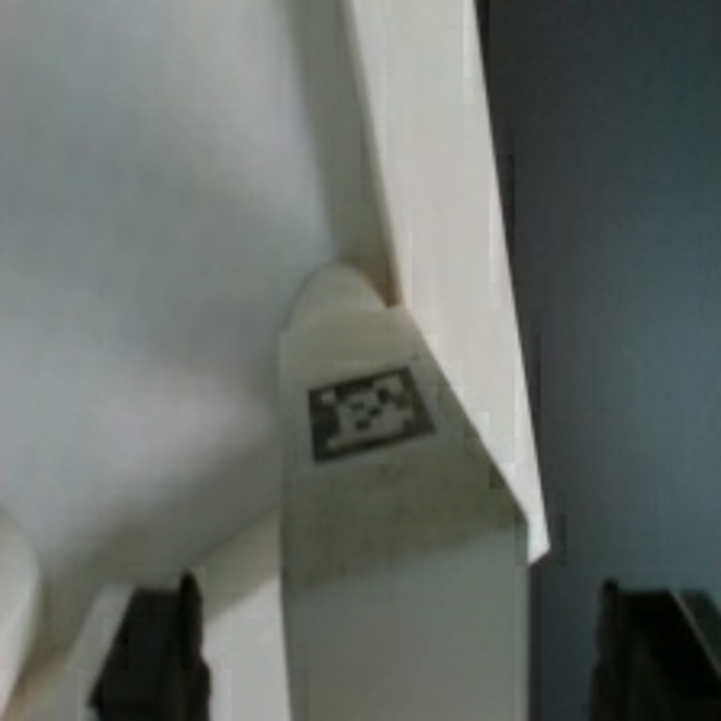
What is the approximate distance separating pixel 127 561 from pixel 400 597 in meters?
0.122

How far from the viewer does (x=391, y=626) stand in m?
0.065

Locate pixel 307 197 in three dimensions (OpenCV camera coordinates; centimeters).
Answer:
(-1.7, -2.5, 14.6)

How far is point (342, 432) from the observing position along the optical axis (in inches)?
3.41

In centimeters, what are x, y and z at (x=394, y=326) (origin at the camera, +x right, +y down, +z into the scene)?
(0.7, -0.4, 11.9)

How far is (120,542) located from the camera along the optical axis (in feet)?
0.509

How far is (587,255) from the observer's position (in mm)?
162

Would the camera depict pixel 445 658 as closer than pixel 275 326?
Yes

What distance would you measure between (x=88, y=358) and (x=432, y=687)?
12.0 cm

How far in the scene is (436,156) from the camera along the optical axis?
12.3cm

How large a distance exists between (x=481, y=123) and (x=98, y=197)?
103 millimetres

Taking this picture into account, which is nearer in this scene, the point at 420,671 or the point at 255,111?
the point at 420,671

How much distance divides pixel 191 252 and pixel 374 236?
0.052 m

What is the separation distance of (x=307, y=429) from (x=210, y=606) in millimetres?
69

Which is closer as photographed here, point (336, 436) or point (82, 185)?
point (336, 436)

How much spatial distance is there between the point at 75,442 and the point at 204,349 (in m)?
0.040

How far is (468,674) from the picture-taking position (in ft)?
0.221

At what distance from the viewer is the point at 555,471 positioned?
0.566ft

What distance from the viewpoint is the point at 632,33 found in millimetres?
153

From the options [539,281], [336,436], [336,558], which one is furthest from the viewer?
[539,281]

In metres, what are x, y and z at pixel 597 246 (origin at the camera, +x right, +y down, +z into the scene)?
(0.073, -0.019, 0.162)

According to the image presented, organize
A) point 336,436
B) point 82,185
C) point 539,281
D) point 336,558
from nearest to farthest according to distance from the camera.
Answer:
point 336,558
point 336,436
point 82,185
point 539,281

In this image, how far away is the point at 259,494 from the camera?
0.158 m
